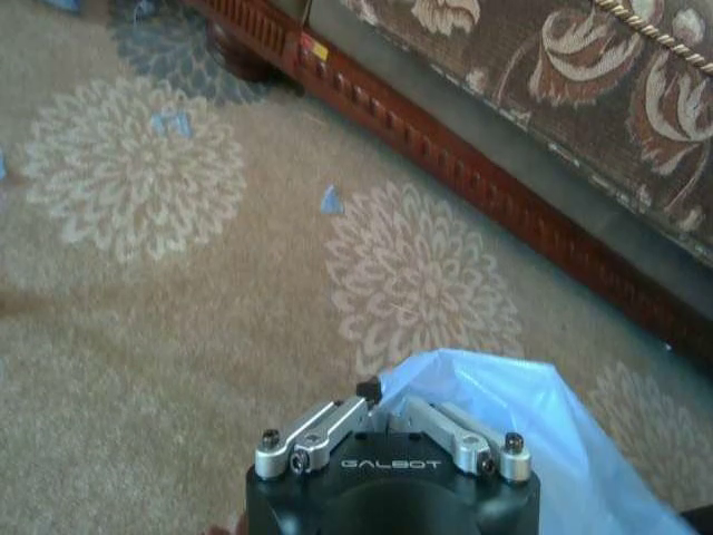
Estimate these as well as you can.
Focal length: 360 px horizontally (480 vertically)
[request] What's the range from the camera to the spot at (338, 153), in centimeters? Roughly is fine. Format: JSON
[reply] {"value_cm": 82}
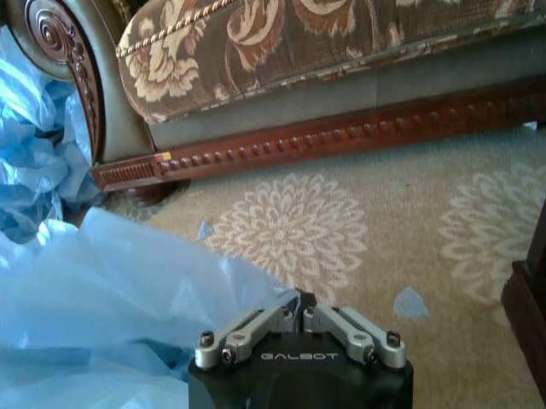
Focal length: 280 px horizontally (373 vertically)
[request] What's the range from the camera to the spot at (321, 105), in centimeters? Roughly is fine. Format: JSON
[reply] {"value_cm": 73}
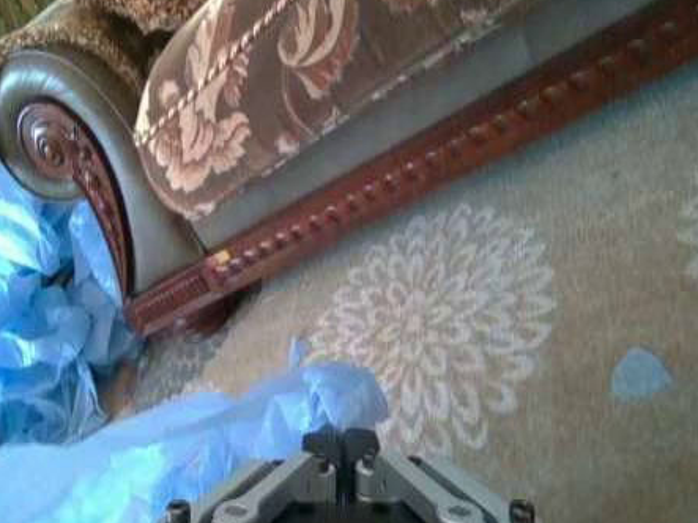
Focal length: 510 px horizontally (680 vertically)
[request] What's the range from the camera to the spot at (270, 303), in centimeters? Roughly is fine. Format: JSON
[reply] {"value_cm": 114}
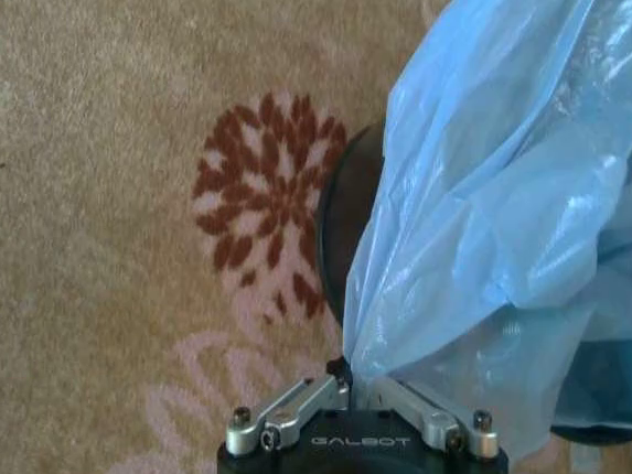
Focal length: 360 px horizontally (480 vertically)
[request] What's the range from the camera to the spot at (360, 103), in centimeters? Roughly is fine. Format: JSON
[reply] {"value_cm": 48}
